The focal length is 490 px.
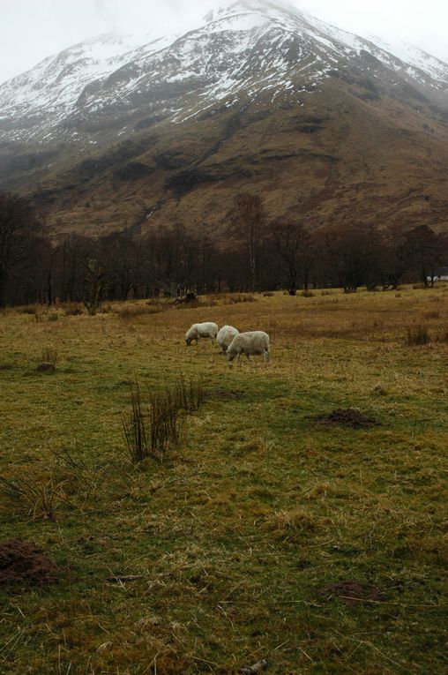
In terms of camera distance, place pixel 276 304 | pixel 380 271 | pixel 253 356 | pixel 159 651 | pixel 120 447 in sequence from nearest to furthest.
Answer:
pixel 159 651
pixel 120 447
pixel 253 356
pixel 276 304
pixel 380 271

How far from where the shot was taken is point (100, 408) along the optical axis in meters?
10.5

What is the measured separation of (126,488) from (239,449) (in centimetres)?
207

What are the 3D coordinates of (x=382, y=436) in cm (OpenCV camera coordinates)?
(268, 167, 839)

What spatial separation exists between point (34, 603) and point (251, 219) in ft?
226

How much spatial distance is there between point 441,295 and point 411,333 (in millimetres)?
24707

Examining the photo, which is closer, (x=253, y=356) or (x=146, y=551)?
(x=146, y=551)

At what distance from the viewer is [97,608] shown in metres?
4.16

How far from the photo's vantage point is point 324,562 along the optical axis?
15.8 feet

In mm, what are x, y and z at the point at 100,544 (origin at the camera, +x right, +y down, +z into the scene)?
(-1288, 2169, 5180)

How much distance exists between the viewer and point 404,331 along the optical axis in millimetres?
21781

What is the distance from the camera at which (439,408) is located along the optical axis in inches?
397

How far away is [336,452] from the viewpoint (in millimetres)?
7805

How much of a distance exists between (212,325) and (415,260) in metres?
46.6

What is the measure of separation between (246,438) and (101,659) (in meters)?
5.14

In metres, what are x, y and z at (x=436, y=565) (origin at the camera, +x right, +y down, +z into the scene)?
(2.01, 2.16, 4.69)

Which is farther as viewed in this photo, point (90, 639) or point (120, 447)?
point (120, 447)

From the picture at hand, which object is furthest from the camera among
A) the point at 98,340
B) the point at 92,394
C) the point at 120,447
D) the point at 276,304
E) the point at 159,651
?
the point at 276,304

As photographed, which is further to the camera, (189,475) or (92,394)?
(92,394)

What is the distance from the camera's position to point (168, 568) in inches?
186

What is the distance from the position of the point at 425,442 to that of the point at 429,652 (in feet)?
15.6

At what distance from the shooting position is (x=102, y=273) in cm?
4153

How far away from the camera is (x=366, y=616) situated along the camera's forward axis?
4.02m
